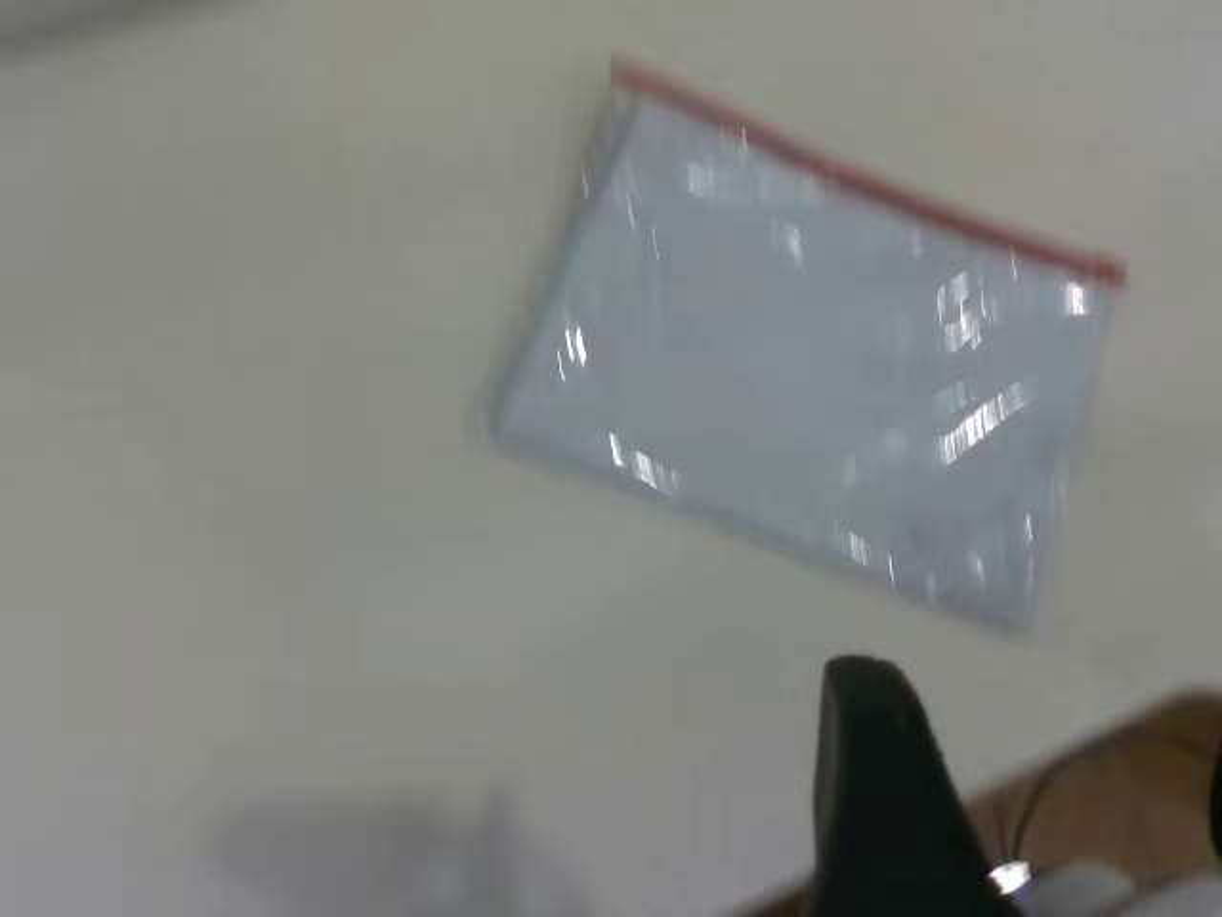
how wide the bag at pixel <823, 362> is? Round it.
around 12 inches
